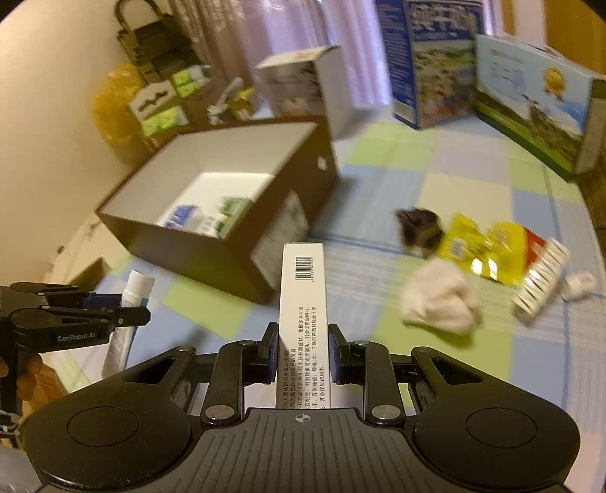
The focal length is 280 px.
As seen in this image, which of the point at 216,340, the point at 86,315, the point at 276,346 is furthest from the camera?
the point at 216,340

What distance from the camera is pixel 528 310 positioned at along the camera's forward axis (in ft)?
0.684

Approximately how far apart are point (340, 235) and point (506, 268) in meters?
0.217

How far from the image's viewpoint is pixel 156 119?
1066 mm

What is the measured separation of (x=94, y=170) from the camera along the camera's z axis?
1.310 m

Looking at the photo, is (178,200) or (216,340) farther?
(178,200)

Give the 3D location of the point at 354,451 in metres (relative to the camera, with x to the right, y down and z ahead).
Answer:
(0.010, 0.037, 0.046)

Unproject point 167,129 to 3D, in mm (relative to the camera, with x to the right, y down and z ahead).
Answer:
(-615, -606, 1087)

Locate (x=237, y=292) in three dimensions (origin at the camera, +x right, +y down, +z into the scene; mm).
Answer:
(-78, 35, 334)

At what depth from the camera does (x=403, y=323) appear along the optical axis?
0.273 m

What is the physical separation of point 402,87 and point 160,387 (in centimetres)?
59.5

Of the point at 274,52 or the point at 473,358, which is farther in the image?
the point at 274,52

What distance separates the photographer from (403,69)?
1.369ft

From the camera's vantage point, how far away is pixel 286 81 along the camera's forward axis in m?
0.458

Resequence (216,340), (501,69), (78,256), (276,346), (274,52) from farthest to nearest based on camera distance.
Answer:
(274,52) → (78,256) → (501,69) → (216,340) → (276,346)

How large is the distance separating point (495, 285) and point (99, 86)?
6.513 ft

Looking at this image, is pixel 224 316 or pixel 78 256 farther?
pixel 78 256

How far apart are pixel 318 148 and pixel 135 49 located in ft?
5.853

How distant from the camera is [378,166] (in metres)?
0.447

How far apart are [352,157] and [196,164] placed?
13.16 inches

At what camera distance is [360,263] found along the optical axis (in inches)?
13.21

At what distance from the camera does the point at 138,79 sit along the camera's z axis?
3.909 feet

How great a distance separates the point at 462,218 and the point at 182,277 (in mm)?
398
